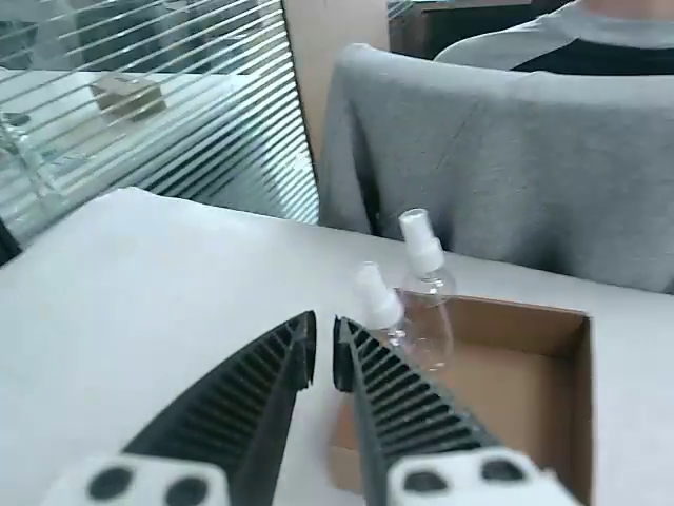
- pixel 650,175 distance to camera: 43.2 cm
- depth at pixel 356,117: 54.7 cm
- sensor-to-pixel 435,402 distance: 9.6 cm
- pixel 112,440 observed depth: 41.7 cm
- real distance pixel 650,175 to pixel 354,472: 36.5 cm
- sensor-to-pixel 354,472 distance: 33.9 cm
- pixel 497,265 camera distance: 53.3 cm
